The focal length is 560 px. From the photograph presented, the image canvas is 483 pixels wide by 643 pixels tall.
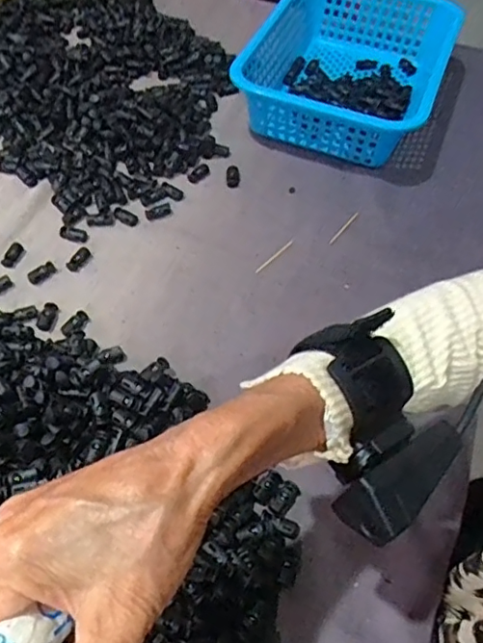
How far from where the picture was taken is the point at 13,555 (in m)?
0.186

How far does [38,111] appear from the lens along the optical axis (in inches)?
26.41

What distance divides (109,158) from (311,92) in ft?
0.924

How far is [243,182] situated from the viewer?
0.645 meters

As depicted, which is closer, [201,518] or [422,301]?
[201,518]

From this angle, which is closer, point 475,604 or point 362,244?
point 475,604

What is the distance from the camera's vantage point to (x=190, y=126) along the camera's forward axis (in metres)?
0.683

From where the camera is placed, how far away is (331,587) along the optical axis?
1.311 feet

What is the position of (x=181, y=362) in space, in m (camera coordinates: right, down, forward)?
(-0.054, 0.037, 0.503)

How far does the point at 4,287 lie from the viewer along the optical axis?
1.751ft

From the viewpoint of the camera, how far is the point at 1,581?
185mm

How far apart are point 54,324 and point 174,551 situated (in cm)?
36.1

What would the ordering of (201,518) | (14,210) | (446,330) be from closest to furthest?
(201,518), (446,330), (14,210)

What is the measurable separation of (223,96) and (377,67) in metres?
0.224

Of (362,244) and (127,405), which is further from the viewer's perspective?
(362,244)

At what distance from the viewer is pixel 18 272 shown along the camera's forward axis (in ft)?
1.801

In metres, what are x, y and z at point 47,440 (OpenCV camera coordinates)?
(-0.147, 0.090, 0.417)

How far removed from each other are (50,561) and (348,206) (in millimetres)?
535

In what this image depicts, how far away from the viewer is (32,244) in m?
0.572

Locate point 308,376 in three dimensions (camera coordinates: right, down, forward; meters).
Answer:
(0.029, 0.025, 0.251)

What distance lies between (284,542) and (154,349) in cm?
19.9

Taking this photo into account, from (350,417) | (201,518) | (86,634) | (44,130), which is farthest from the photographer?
(44,130)

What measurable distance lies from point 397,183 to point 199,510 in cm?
55.8
